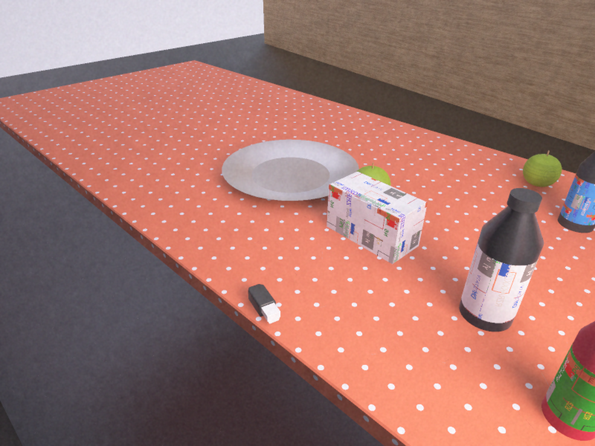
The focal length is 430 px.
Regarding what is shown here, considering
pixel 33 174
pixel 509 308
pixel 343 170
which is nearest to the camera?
pixel 509 308

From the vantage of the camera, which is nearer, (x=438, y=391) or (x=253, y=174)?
(x=438, y=391)

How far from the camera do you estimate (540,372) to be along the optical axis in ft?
1.511

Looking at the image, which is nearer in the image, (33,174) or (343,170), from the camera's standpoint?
(343,170)

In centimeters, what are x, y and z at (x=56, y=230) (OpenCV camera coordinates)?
(-102.8, 3.3, 184.5)

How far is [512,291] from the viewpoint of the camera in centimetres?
47.2

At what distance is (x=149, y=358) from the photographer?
1290 millimetres

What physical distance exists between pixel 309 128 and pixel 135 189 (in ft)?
1.464

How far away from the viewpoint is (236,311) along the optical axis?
0.539 m

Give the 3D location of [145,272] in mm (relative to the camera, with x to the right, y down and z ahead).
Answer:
(-571, 186, 1621)

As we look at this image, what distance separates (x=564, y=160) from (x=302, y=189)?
227.9cm

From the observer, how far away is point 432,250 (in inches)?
25.16

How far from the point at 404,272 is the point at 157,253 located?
1.206ft

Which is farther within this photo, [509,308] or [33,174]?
[33,174]

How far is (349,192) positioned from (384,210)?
0.065m

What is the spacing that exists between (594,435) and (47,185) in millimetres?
2383

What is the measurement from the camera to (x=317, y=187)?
0.789 metres

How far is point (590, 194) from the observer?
64.6 centimetres

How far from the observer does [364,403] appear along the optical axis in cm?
42.9

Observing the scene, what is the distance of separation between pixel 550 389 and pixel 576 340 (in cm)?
6.6

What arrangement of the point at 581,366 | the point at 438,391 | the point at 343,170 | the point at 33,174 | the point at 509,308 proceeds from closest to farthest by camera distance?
the point at 581,366 → the point at 438,391 → the point at 509,308 → the point at 343,170 → the point at 33,174

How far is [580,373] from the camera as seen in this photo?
369 millimetres

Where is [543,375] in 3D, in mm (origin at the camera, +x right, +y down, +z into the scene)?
(260, 162, 457)
